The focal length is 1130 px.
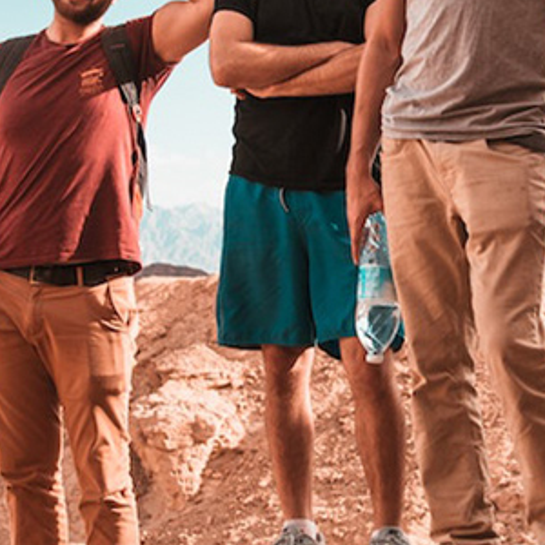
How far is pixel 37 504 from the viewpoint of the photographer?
371 centimetres

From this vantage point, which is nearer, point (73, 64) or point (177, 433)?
point (73, 64)

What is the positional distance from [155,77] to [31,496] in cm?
148

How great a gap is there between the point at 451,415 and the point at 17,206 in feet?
5.23

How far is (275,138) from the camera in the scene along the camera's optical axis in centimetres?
347

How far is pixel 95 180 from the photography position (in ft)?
12.1

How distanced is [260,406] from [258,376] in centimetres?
27

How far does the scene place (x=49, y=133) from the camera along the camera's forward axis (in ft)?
12.1

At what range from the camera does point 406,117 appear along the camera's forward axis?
2974 millimetres

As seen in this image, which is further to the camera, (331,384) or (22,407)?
(331,384)

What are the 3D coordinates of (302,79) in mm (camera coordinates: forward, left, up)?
(3388, -90, 582)

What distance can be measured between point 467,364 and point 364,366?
419 millimetres

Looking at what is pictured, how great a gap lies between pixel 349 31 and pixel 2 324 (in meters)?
1.46

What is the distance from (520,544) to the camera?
16.7 feet

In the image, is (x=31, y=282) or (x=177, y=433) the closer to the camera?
(x=31, y=282)

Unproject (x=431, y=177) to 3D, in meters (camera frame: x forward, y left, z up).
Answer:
(2.94, -0.41, 0.25)

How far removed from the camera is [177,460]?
6.62 metres

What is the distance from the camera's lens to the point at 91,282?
364cm

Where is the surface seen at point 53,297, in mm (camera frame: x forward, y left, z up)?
(3595, 702, -78)

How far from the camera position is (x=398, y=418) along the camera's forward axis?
3.36 m

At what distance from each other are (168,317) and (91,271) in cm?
492
